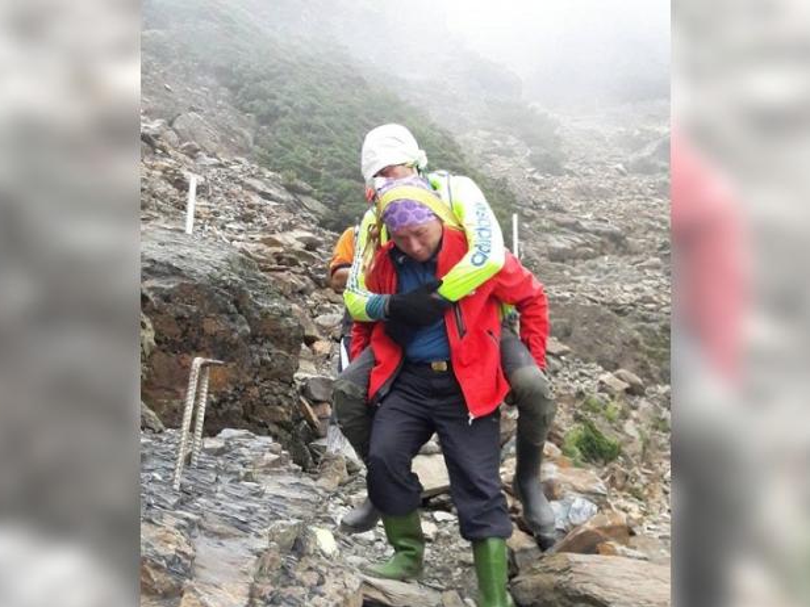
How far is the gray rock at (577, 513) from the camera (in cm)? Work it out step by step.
Edge pixels: (554, 523), (598, 507)
Actual size ≈ 21.8 cm
Apparent size = √((598 − 554)² + (523 − 507)²) = 47 px
Focal length ≈ 830 px
Depth = focal length × actual size ÷ apparent size = 830 × 21.8 ÷ 47 = 385.0 cm
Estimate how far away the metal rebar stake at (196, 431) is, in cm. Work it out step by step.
Edge pixels: (208, 358), (173, 489)
Actual size ≈ 40.2 cm
Apparent size = √((208 − 173)² + (489 − 358)²) = 136 px
Depth = focal length × actual size ÷ apparent size = 830 × 40.2 ÷ 136 = 245.3 cm
